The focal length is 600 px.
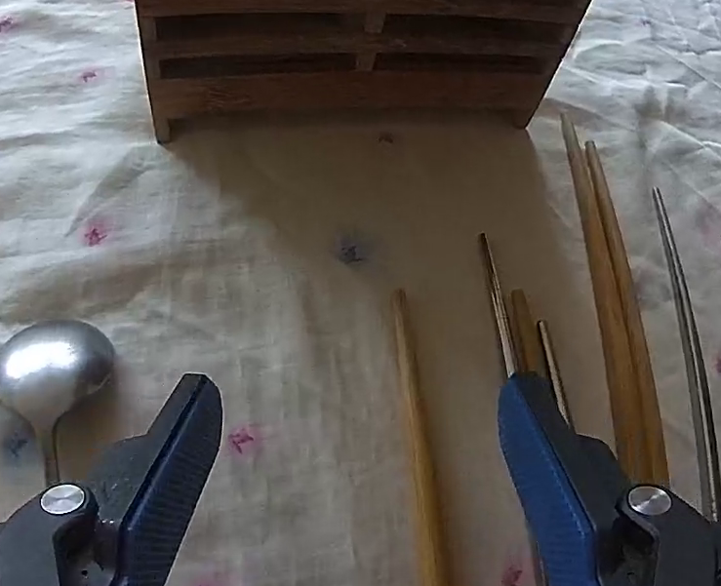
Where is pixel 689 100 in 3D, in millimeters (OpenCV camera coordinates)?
(162, -90, 252)

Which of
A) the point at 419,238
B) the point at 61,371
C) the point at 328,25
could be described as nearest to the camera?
the point at 61,371

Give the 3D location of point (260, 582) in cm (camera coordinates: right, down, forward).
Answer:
(-2.3, 6.9, 13.0)

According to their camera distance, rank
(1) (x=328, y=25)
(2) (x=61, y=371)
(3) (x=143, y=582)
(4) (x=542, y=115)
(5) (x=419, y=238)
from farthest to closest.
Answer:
1. (4) (x=542, y=115)
2. (5) (x=419, y=238)
3. (1) (x=328, y=25)
4. (2) (x=61, y=371)
5. (3) (x=143, y=582)

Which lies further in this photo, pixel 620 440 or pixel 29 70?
pixel 29 70

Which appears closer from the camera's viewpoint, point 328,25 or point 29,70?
point 328,25

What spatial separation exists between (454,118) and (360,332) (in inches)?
3.77

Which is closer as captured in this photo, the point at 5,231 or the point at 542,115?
the point at 5,231

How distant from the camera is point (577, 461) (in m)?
0.09

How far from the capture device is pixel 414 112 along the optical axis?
0.21 metres

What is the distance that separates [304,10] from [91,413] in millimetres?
124

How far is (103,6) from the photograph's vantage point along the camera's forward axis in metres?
0.22

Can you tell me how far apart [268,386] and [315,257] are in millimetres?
42

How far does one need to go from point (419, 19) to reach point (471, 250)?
0.242 ft

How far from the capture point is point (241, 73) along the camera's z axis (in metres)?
0.17

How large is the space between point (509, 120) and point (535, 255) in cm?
6.2

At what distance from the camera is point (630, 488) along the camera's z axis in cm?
8.0

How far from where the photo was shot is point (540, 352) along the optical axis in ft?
0.57

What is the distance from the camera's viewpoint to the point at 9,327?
147 millimetres

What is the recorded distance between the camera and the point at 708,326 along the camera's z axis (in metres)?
0.19

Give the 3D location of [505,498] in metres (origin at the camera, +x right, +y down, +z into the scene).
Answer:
(0.038, 0.055, 0.150)

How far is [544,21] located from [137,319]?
156 millimetres

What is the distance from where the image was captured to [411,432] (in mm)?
154
